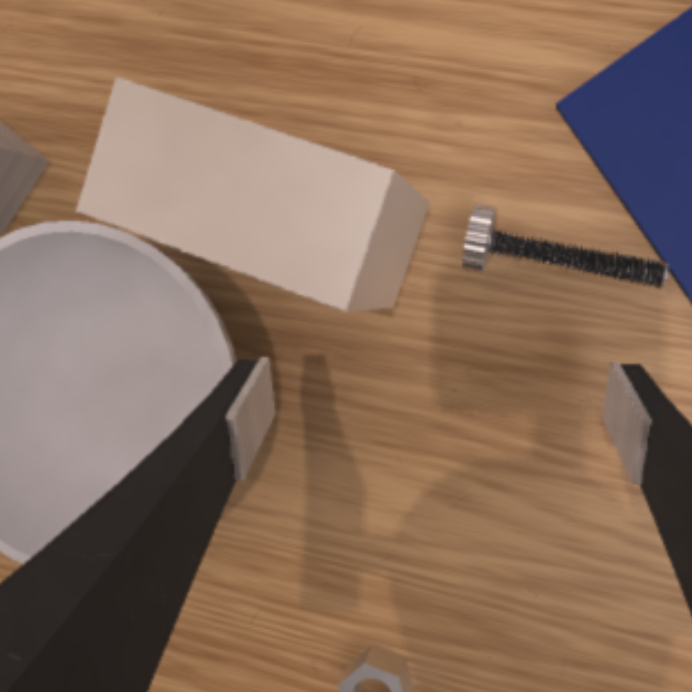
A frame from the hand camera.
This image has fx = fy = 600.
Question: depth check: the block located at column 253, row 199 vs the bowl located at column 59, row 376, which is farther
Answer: bowl

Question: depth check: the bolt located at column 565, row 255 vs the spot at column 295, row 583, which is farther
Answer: spot at column 295, row 583

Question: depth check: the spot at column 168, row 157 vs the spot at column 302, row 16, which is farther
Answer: spot at column 302, row 16

